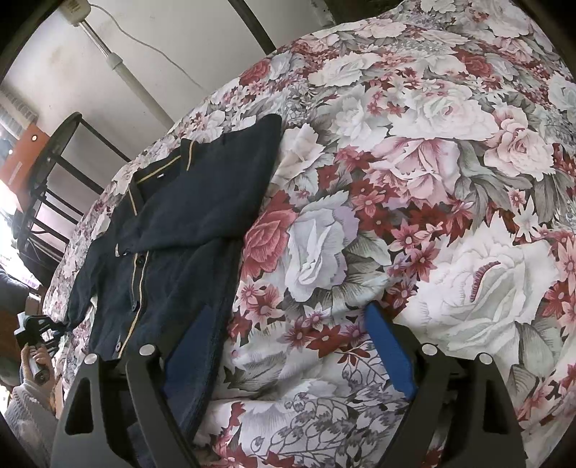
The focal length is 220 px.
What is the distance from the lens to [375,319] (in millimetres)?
93

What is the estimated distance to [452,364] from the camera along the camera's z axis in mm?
59

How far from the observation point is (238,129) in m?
0.262

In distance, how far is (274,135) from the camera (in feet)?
0.656

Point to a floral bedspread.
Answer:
(414, 180)

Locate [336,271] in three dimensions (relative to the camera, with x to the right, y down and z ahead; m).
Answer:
(0.025, 0.014, 0.117)

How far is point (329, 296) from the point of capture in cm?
11.2

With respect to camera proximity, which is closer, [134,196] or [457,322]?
[457,322]

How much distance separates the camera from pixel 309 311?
0.370 ft

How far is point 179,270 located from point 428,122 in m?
0.256

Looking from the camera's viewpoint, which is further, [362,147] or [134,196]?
[134,196]

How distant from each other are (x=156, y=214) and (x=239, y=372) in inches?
9.46

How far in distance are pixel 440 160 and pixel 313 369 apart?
0.150 metres

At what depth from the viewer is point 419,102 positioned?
0.474 ft

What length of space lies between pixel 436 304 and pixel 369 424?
0.199 feet

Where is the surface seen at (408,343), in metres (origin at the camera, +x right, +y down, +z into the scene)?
(0.046, 0.039, 0.071)

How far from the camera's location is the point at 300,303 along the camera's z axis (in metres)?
0.117

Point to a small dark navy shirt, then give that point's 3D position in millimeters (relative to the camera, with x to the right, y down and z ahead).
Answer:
(173, 230), at (-125, -15, 216)

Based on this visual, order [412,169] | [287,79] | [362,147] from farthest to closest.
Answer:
[287,79] > [362,147] > [412,169]
